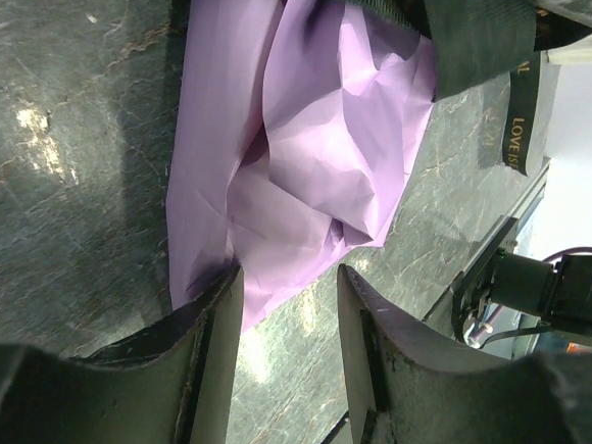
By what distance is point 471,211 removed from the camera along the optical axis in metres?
0.389

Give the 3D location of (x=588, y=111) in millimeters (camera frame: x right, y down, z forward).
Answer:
(438, -165, 597)

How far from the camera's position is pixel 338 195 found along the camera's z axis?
112 millimetres

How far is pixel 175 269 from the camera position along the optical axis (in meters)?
0.131

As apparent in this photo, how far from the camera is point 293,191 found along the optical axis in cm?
10.9

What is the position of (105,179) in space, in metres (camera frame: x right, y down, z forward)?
(-0.054, -0.012, 0.113)

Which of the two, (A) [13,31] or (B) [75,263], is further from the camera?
(B) [75,263]

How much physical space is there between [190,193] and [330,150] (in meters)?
0.044

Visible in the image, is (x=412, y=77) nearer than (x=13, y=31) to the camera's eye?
No

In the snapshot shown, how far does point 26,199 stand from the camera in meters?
0.099

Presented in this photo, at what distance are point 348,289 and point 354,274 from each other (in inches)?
0.63

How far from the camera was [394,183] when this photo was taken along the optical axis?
0.125 metres

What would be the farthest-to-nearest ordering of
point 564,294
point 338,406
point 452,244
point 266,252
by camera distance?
point 564,294 → point 452,244 → point 338,406 → point 266,252

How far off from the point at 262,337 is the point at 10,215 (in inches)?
4.61

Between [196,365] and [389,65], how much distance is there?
89 mm

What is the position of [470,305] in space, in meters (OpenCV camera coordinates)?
(0.188, 0.090, 0.429)

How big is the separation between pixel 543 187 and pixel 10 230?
0.761 m

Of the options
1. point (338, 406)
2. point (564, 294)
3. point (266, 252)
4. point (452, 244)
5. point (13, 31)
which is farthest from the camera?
point (564, 294)

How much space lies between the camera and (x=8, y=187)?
9.5 centimetres

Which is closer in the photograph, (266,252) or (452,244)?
(266,252)

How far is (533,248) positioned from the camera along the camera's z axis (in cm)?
72.4

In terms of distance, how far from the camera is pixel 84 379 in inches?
1.61

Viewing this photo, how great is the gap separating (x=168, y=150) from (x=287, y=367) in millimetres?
132
